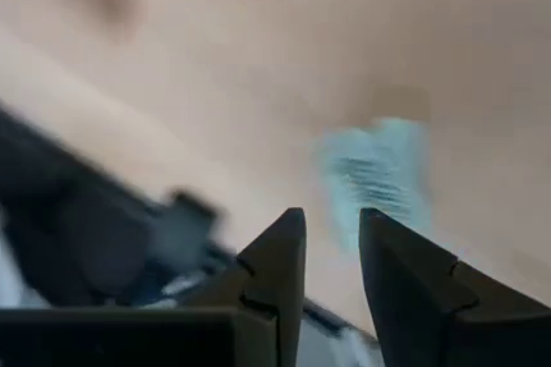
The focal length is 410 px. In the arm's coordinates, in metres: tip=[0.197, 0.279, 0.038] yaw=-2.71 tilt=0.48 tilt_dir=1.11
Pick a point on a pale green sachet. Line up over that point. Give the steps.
Pale green sachet: at (376, 170)
Going straight down, the gripper lands at: (368, 136)
Error right in the image ≈ 0.005 m
Error up in the image ≈ -0.013 m
Image right, in the arm's axes = (cos(yaw), sin(yaw)) = (cos(-2.71), sin(-2.71)) = (-0.908, -0.418)
Image up, in the arm's axes = (-sin(yaw), cos(yaw)) = (0.418, -0.908)
Move = error right × image right + error up × image up = 0.005 × (-0.908, -0.418) + (-0.013) × (0.418, -0.908) = (-0.010, 0.010) m
Goal = tip + move = (0.197, 0.279) + (-0.010, 0.010) = (0.187, 0.289) m
Distance to move = √((-0.010)² + 0.010²) = 0.014 m
Lined up before moving (within 0.02 m)? 0.014 < 0.02, so yes
